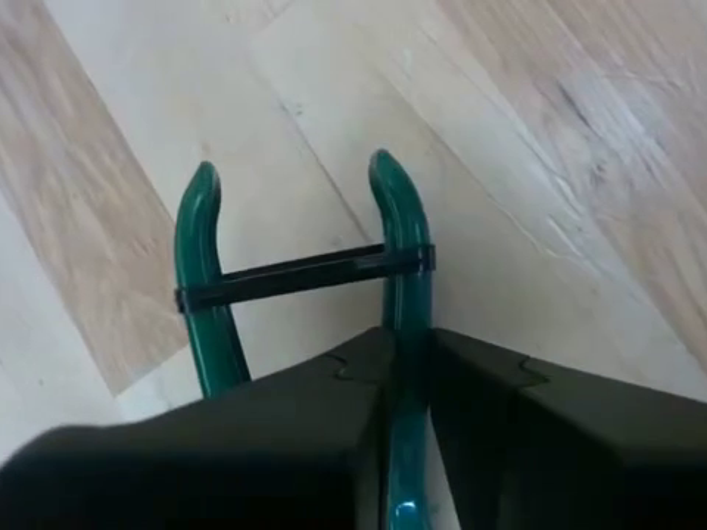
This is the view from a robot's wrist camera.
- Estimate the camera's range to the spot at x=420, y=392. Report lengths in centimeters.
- About 10 centimeters.
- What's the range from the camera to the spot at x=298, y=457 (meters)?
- About 0.04 meters.
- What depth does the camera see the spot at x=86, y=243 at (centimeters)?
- About 14 centimeters.
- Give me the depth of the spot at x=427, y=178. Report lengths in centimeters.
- About 11 centimeters.
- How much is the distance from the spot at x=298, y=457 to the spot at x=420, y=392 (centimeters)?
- About 6 centimeters.
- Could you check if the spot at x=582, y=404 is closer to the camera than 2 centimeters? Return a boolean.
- False
